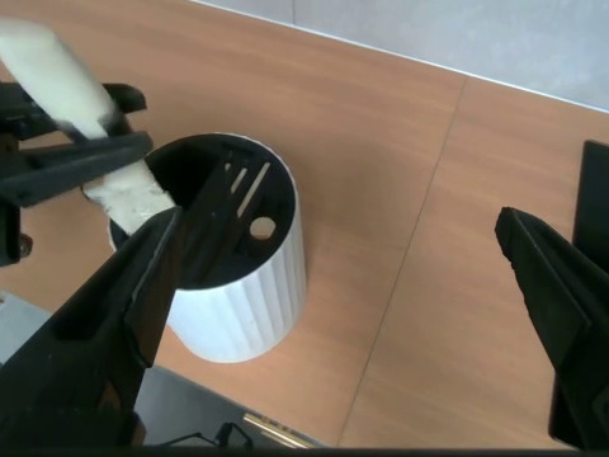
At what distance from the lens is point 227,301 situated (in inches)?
12.74

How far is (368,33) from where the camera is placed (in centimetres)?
62.6

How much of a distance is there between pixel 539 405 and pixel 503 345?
0.067 meters

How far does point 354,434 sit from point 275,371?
4.07 inches

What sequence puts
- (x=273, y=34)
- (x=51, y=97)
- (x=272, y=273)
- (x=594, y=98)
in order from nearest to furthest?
(x=51, y=97) < (x=272, y=273) < (x=594, y=98) < (x=273, y=34)

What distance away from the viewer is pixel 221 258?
0.318 meters

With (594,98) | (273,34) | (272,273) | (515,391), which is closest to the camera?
(272,273)

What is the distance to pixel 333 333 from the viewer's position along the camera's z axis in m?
0.471

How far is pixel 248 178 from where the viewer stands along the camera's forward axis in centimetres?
35.2

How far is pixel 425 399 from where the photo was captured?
430 millimetres

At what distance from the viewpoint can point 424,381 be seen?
0.440 meters

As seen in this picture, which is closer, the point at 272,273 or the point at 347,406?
the point at 272,273

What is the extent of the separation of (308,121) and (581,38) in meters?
0.377

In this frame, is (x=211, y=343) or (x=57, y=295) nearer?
(x=211, y=343)

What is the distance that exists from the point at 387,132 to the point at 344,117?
73 mm

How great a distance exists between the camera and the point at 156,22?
780 millimetres

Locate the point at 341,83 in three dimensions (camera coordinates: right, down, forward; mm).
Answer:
(61, -232, 659)

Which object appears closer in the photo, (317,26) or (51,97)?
(51,97)

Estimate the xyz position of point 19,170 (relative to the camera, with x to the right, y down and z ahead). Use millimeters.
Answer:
(-160, -33, 235)

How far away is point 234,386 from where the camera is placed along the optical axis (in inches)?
17.48

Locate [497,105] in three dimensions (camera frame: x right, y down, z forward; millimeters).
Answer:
(287, -181, 604)

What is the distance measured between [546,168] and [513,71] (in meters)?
0.144

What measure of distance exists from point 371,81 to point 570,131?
0.299 m
